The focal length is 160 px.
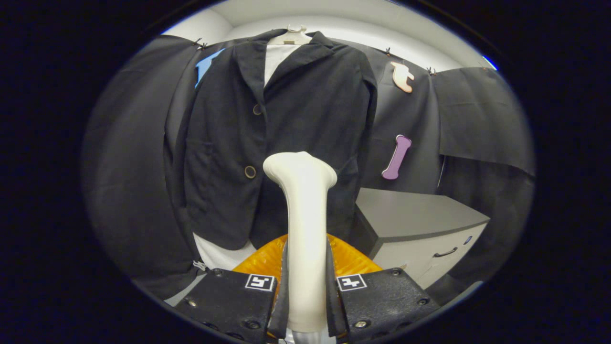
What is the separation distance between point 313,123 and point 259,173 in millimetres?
136

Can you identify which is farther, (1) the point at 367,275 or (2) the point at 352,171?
(2) the point at 352,171

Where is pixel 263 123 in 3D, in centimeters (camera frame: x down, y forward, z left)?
(-10.8, 24.7, 8.0)

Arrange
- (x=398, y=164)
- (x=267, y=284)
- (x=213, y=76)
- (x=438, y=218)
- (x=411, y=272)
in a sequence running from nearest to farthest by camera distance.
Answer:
(x=267, y=284) < (x=213, y=76) < (x=411, y=272) < (x=438, y=218) < (x=398, y=164)

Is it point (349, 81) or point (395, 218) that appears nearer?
point (349, 81)

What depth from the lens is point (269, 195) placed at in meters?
0.27

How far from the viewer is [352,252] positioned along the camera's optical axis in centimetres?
10.4

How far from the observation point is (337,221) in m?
0.30

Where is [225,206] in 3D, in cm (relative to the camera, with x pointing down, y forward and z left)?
(6.0, 26.1, 15.9)

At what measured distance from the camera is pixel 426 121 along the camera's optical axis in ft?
2.33

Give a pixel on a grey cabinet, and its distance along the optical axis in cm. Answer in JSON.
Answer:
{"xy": [420, 224], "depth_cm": 26.7}

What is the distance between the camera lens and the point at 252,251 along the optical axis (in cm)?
28.4

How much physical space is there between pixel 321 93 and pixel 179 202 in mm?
424

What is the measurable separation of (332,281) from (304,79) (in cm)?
33.2

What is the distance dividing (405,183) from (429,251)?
668 millimetres

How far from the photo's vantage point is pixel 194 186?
0.843ft

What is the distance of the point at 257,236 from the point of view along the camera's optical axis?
0.28 metres

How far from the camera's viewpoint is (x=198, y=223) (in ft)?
0.87

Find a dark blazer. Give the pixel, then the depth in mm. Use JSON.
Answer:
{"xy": [267, 138], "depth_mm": 253}

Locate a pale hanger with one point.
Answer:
[292,36]

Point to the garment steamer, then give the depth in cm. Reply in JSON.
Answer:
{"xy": [305, 215], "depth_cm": 12.2}
